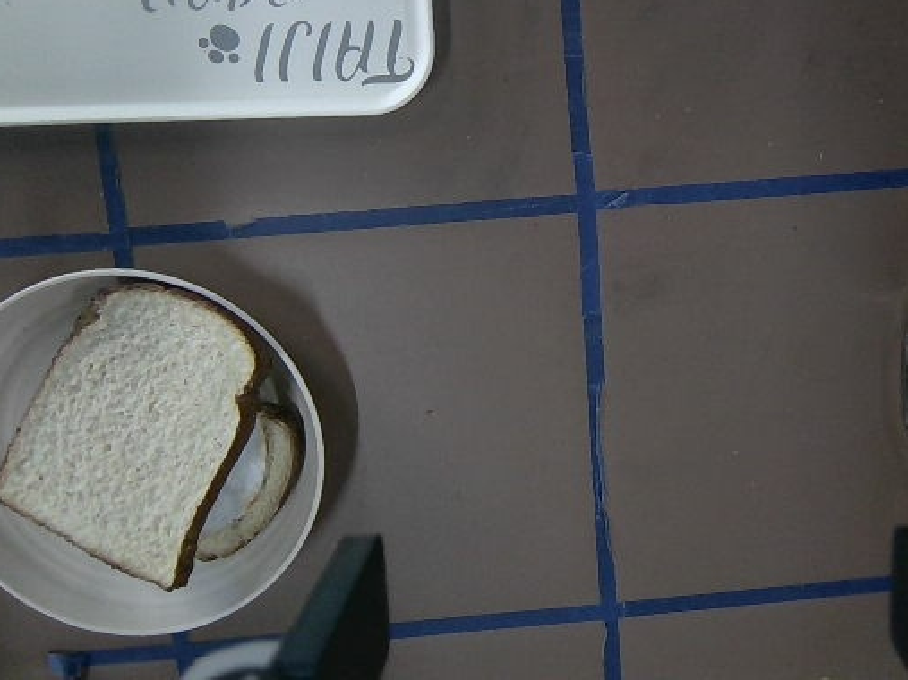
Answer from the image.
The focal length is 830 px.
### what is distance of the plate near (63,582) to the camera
447mm.

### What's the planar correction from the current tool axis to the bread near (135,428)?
228mm left, 58mm down.

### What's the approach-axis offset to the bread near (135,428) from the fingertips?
245mm.

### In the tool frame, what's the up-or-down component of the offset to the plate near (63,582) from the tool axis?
153mm down.

